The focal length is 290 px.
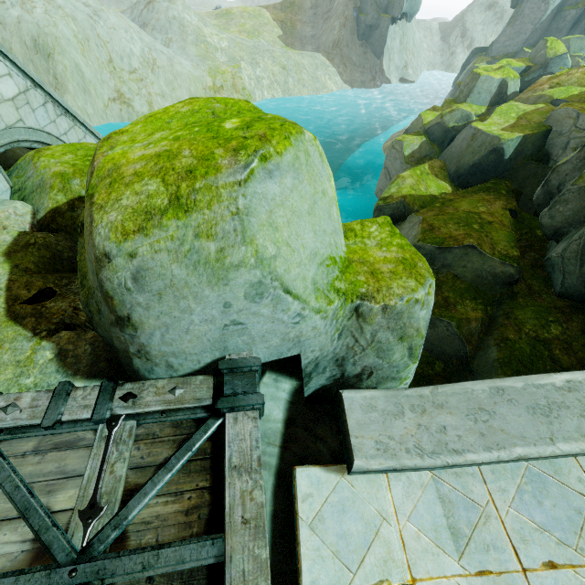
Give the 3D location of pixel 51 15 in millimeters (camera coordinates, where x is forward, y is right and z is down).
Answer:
(23281, -19171, -22008)

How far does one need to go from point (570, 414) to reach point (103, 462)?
4282 millimetres

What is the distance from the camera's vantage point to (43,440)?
2.69 meters

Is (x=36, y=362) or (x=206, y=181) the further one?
(x=36, y=362)

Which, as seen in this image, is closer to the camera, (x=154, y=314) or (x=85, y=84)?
(x=154, y=314)

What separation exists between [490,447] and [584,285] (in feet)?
30.1

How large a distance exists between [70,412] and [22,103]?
7385 millimetres

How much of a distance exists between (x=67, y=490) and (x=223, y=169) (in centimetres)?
302

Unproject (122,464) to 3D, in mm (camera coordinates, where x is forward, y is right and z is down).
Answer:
(2570, -1490, 1514)

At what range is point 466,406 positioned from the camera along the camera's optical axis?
2.91 meters

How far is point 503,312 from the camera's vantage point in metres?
10.0

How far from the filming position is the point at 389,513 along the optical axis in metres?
2.55

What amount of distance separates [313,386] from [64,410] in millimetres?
3021

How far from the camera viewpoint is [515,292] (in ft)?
33.9

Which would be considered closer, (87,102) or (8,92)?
(8,92)

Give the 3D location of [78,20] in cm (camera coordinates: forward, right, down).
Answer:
(2441, -1789, -2269)

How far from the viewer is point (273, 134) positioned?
2.78 m

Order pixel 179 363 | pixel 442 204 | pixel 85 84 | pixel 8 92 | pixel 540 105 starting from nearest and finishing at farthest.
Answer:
pixel 179 363 < pixel 8 92 < pixel 442 204 < pixel 540 105 < pixel 85 84

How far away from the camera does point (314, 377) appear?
4.25 m

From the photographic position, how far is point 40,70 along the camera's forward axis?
78.1 ft

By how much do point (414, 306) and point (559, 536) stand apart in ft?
7.58

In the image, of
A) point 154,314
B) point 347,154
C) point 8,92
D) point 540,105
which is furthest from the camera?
point 347,154

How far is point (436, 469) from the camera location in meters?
2.70
